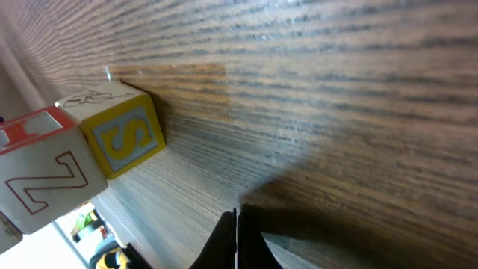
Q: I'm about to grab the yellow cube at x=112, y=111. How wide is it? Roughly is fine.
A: Probably around 3 cm.
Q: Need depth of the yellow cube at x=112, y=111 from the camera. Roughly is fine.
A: Approximately 9 cm.
